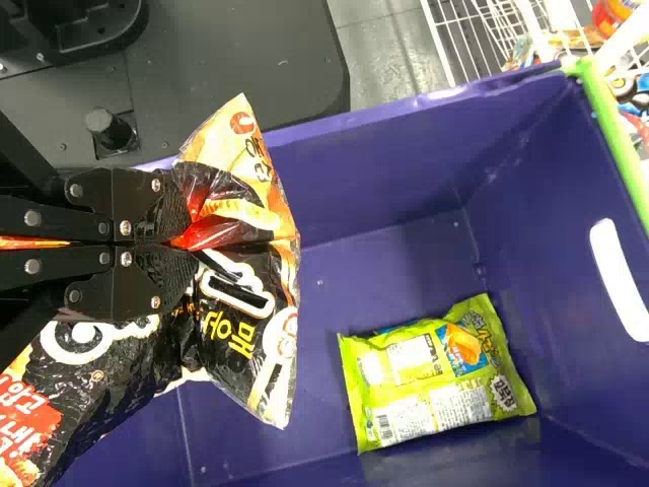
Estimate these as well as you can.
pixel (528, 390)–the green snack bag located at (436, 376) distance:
8.0 cm.
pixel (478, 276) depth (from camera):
38.3 cm.
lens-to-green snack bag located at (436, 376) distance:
34.3 cm.
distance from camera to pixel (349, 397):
35.2 cm.
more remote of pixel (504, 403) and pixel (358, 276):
Pixel (358, 276).
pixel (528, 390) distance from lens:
34.2 cm.
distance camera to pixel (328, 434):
35.7 cm.
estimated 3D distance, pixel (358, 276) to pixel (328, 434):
14.7 cm.
